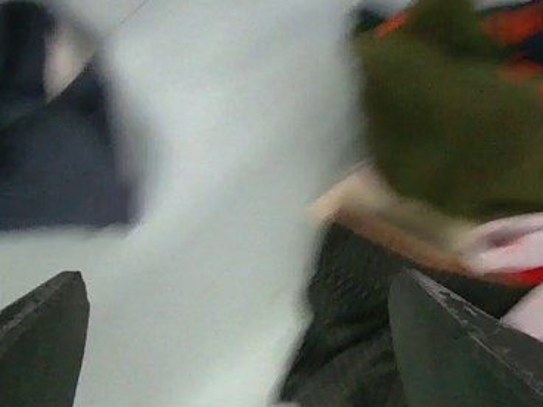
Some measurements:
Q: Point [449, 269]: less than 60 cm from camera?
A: Yes
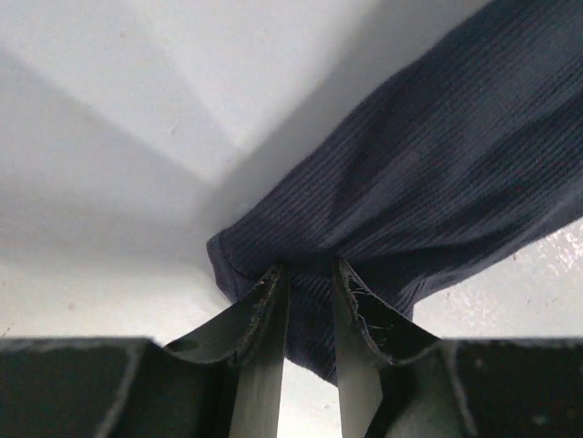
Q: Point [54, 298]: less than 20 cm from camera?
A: Yes
